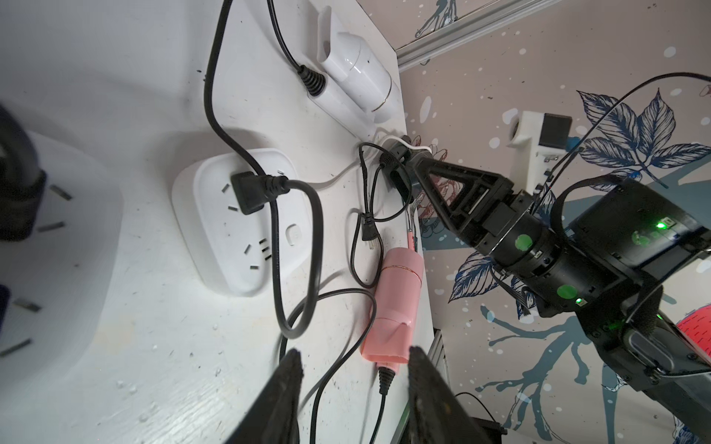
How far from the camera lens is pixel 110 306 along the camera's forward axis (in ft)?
0.44

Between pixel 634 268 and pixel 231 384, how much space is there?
339 mm

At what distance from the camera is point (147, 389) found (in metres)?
0.14

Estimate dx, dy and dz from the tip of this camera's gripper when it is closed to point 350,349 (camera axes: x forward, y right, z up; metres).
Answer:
(0.217, -0.004, -0.104)

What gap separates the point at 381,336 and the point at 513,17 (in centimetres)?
70.1

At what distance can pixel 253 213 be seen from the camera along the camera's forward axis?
0.18 meters

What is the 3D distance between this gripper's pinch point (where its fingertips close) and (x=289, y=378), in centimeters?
2.7

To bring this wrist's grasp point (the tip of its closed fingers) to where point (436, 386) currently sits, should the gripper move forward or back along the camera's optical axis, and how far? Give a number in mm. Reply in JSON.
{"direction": "back", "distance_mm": 22}

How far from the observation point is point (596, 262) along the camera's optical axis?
9.10 inches

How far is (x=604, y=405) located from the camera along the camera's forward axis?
0.54 metres

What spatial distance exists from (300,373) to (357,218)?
0.949 ft

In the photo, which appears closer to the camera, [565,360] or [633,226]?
[633,226]

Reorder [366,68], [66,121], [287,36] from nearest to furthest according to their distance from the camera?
1. [66,121]
2. [287,36]
3. [366,68]

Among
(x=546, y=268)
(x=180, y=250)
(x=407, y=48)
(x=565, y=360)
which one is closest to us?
(x=180, y=250)

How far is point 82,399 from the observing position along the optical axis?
12.1 cm

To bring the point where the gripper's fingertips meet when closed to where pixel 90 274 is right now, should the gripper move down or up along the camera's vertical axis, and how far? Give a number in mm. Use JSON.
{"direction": "up", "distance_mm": 27}

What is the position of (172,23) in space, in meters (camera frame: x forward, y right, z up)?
(0.176, -0.128, 0.128)

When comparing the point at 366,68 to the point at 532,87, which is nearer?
the point at 366,68

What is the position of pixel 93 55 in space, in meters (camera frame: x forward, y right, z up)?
(0.138, -0.144, 0.084)

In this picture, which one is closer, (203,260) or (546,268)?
(203,260)

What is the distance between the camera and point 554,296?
24.5 cm

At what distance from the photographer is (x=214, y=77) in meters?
0.20

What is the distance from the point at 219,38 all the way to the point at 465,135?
1.915 feet

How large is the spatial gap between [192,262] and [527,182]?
29.4 centimetres

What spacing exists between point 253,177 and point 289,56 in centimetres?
16.7

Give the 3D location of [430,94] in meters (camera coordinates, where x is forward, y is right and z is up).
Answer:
(0.675, 0.208, 0.311)

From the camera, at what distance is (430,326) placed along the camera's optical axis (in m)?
0.63
